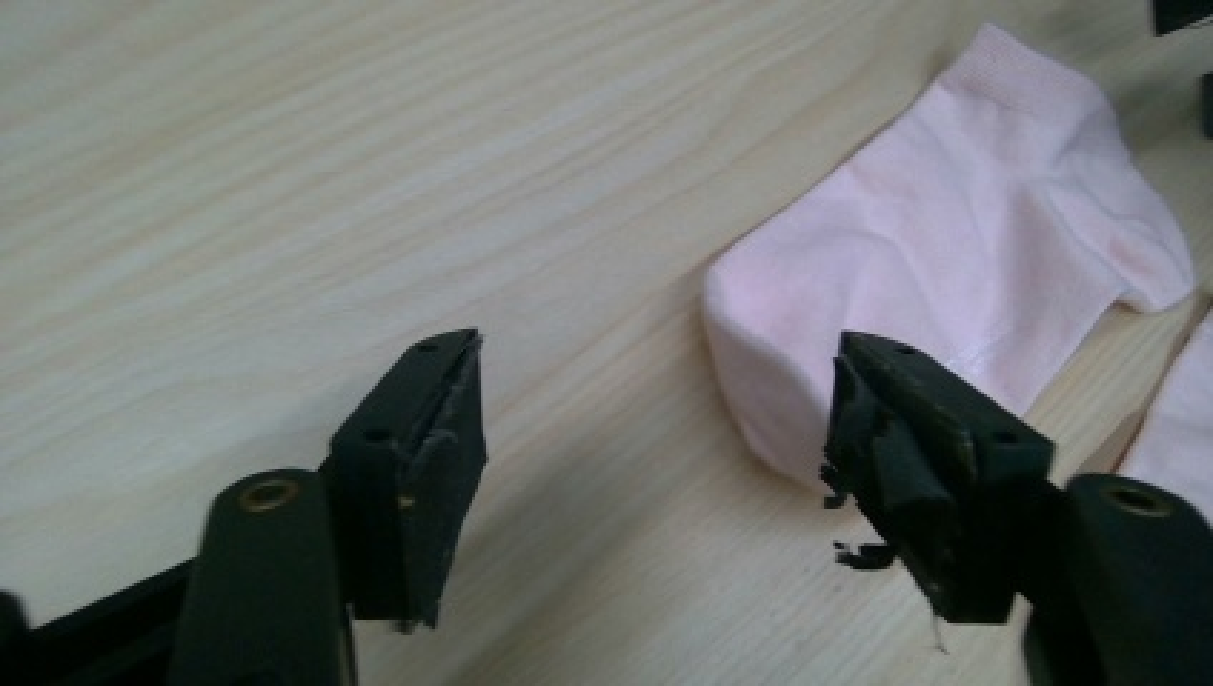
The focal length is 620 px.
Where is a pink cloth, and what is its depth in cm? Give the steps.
Location: (962, 250)
Edge pixels: (847, 161), (1025, 407)
Size in the image = sqrt((1025 - 847)**2 + (407 - 161)**2) = 304 px
Real size ~ 8.1 cm
Depth = focal length * real size / size in the image = 620 * 8.1 / 304 = 16.5 cm
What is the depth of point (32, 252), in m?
0.124
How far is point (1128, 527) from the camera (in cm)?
6.1
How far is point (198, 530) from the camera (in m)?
0.113
